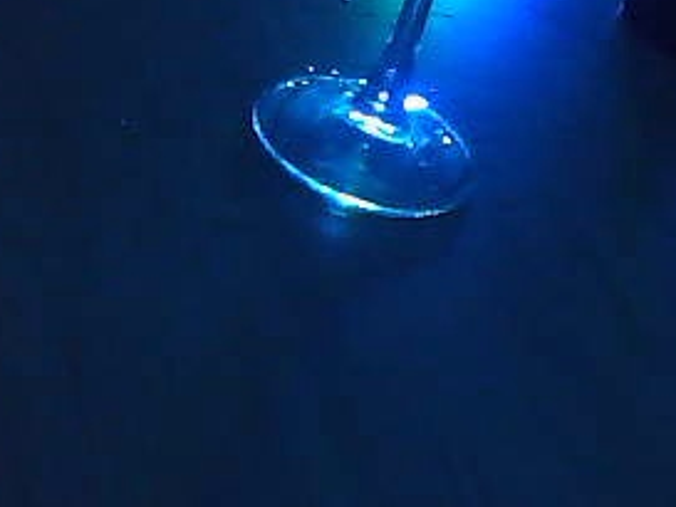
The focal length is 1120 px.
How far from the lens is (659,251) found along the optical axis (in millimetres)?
367

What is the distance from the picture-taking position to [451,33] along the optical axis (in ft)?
1.454

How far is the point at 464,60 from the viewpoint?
430 mm

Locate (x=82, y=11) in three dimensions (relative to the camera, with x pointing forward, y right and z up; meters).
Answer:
(0.385, -0.084, 0.081)

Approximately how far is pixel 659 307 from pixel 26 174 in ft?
0.623

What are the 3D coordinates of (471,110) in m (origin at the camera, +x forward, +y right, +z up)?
(0.404, 0.048, 0.052)

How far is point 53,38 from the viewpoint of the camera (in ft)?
1.207

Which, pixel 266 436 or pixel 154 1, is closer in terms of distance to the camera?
pixel 266 436

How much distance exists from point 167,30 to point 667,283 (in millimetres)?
188

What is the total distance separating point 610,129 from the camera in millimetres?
419

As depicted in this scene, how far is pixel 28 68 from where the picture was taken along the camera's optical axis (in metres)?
0.353

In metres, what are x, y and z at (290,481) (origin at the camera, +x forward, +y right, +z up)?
(0.259, -0.010, -0.052)

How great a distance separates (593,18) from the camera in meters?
0.490

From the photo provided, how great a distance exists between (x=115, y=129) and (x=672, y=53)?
0.862 ft

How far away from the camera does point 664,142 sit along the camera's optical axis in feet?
1.392

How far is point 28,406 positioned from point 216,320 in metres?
0.053

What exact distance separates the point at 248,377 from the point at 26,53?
0.141 metres

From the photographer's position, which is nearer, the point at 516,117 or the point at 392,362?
the point at 392,362

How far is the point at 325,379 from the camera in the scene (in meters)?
0.285

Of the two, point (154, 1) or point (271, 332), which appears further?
point (154, 1)

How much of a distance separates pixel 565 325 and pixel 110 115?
15.0 cm
